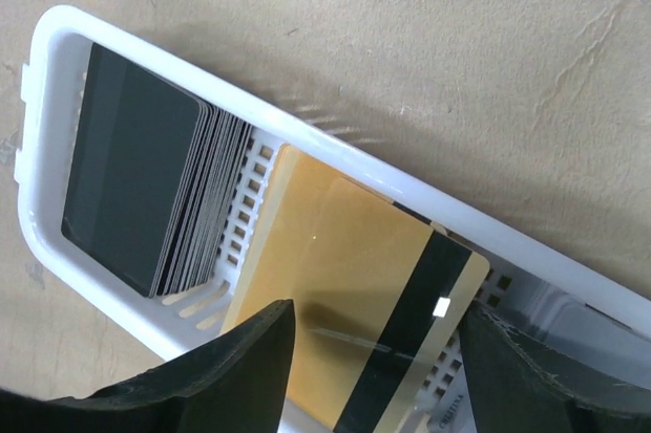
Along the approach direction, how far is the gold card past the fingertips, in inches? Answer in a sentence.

In the pointing direction, the distance still to close between the jaws and the gold card is 0.2 inches.

